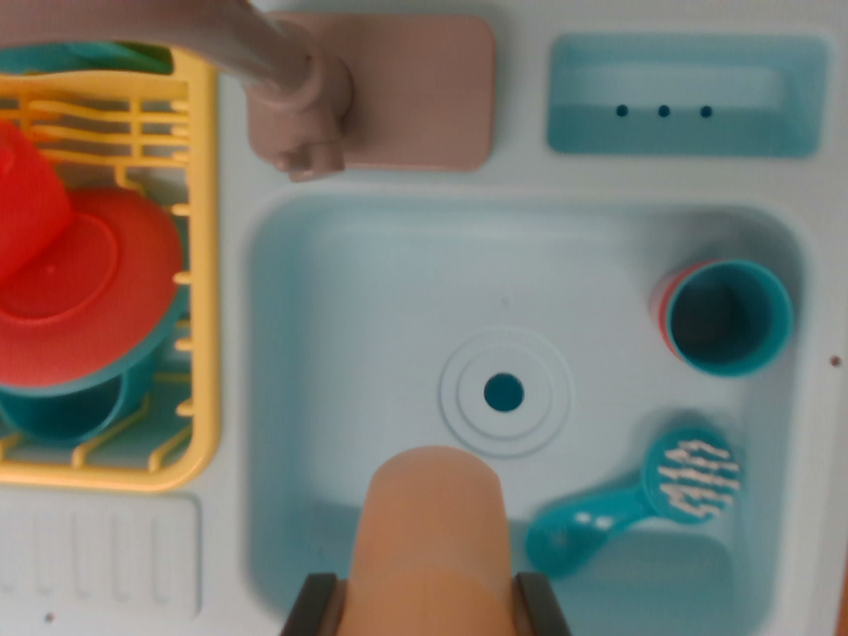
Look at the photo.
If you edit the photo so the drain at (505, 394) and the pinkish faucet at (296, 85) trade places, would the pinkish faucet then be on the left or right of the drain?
Right

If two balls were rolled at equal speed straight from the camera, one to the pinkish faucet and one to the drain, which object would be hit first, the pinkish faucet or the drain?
The pinkish faucet

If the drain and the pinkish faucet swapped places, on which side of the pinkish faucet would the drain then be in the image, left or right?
Left

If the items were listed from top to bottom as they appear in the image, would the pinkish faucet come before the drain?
Yes

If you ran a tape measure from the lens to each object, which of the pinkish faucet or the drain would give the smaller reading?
The pinkish faucet

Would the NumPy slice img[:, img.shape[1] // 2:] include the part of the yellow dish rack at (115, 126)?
No

